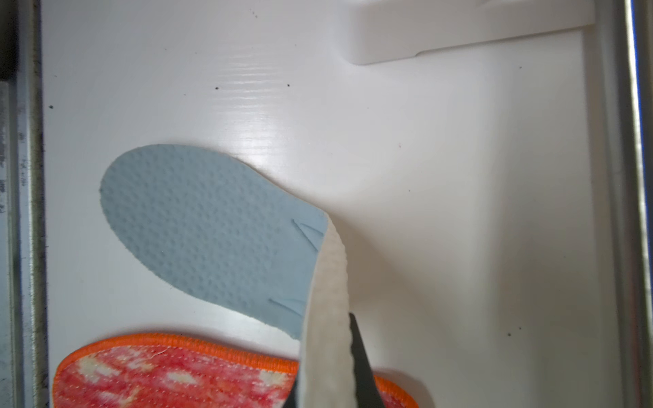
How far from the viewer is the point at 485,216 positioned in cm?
12.8

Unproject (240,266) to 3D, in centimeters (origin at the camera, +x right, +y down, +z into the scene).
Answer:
(-5.4, 3.7, 13.6)

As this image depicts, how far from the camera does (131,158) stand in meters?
0.140

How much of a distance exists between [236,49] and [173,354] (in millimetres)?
180

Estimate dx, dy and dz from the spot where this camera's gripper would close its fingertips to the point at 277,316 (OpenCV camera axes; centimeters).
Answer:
(-3.3, 1.4, 4.1)

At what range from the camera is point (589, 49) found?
119mm

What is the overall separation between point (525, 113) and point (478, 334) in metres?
0.117

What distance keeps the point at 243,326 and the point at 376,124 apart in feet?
0.463

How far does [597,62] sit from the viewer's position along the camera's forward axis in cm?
11.9

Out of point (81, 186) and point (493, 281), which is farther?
point (81, 186)

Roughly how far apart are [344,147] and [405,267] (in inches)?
2.89

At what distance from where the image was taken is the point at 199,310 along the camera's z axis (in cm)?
14.6

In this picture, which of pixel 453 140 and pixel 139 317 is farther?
pixel 139 317

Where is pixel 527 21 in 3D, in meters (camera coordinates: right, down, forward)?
(0.104, -0.088, 0.121)

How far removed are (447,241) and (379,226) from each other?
0.039 metres

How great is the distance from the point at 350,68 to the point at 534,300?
0.523 feet

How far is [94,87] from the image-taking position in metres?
0.146

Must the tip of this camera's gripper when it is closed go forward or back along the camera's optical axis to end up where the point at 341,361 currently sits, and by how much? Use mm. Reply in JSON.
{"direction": "back", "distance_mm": 27}

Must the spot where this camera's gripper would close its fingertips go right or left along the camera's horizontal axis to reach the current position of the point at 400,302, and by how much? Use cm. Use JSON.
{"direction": "right", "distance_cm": 3.9}

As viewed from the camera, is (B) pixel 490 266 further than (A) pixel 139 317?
No

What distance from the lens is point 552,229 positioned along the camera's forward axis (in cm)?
12.5

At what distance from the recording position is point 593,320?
0.125 meters

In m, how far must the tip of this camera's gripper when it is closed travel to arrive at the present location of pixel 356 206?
0.062

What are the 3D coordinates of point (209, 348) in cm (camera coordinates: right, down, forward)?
(-7.6, 8.6, 14.2)

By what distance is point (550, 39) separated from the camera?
12.1 centimetres
